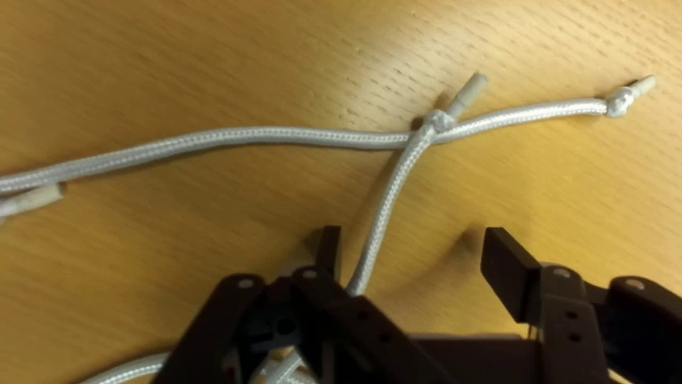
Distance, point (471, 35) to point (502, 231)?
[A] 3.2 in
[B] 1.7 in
A
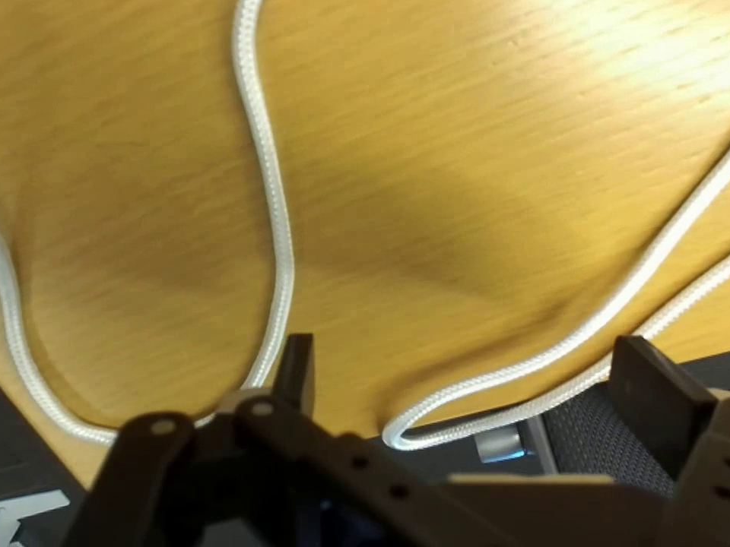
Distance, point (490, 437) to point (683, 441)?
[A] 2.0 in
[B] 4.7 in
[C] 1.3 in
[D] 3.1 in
B
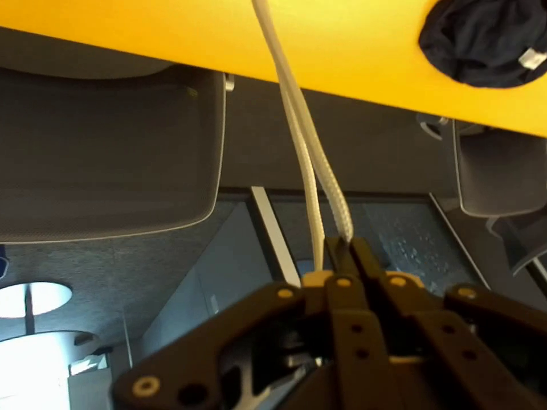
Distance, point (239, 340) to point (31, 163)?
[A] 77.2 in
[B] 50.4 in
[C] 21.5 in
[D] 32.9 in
C
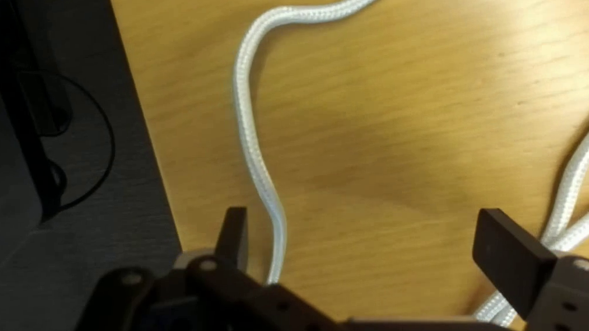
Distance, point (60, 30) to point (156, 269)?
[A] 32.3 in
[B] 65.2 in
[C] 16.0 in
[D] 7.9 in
A
